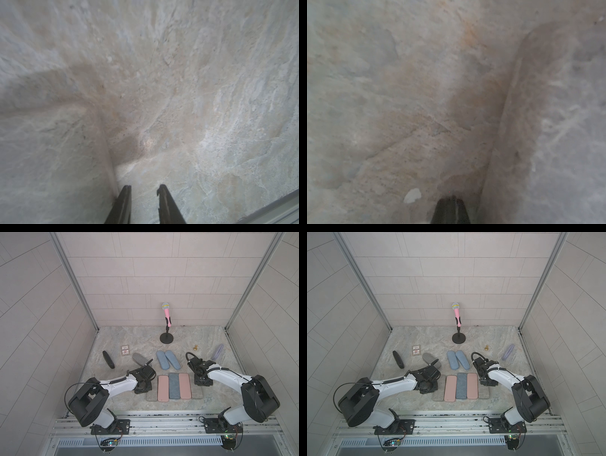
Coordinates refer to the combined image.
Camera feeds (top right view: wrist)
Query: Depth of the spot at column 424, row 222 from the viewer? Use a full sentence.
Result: In this image, the depth of the spot at column 424, row 222 is roughly 0.097 meters.
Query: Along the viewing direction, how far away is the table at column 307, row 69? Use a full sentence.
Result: The range from the camera to the table at column 307, row 69 is 0.066 meters.
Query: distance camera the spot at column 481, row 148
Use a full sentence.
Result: In this image, the depth of the spot at column 481, row 148 is roughly 0.088 meters.
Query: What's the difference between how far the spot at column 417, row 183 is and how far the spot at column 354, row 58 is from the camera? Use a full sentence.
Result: The camera's distance to the spot at column 417, row 183 is greater than its distance to the spot at column 354, row 58 by 0.021 meters.
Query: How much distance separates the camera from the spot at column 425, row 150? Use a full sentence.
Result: The distance between the lens and the spot at column 425, row 150 is 0.084 meters.
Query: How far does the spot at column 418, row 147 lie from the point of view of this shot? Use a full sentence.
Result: The spot at column 418, row 147 is at a depth of 0.083 meters.
